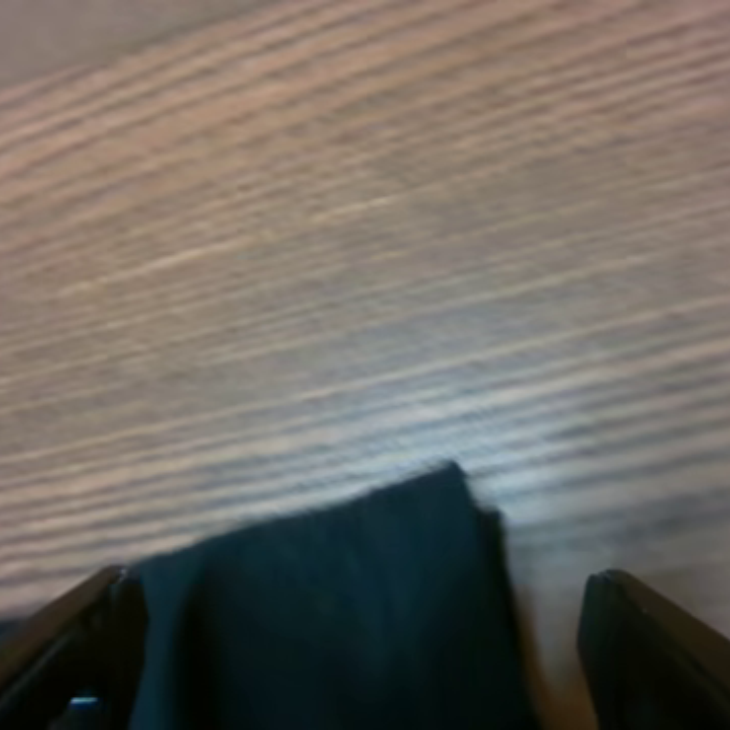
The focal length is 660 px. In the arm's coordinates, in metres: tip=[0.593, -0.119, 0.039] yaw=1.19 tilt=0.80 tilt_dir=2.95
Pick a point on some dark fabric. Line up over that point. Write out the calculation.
Dark fabric: pixel (329, 625)
Spot straight below the gripper: (400, 605)
Offset right in the picture: about -0.015 m
Offset up in the picture: about -0.004 m
Picture right, in the arm's axes = (cos(yaw), sin(yaw)) = (cos(1.19), sin(1.19)) = (0.372, 0.928)
Picture up, in the arm's axes = (-sin(yaw), cos(yaw)) = (-0.928, 0.372)
Move = offset right * picture right + offset up * picture up = -0.015 * (0.372, 0.928) + (-0.004) * (-0.928, 0.372) = (-0.002, -0.015) m
Target = tip + move = (0.593, -0.119) + (-0.002, -0.015) = (0.591, -0.134) m
Length of the move = sqrt((-0.002)^2 + (-0.015)^2) = 0.015 m
Lined up before moving (within 0.02 m)? 0.015 < 0.02, so yes
